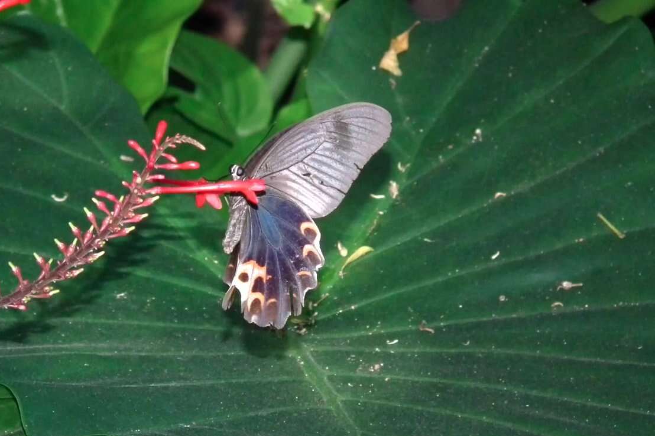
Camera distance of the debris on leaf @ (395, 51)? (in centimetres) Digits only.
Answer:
44.1
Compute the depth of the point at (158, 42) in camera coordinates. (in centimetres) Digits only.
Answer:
47.6
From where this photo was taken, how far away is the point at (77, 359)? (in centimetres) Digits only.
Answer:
37.3
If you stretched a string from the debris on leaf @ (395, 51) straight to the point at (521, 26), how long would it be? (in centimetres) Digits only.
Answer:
4.0
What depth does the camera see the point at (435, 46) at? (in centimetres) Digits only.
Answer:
43.9
